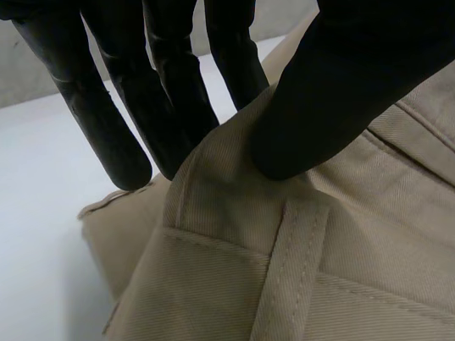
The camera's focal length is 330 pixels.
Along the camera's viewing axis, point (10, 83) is 23.7 in out.
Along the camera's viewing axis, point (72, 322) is 6.7 in out.
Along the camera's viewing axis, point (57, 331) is 6.5 in out.
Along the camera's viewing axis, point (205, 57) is 29.2 in out.
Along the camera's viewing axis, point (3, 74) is 23.3 in out.
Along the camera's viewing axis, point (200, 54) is 29.6 in out.
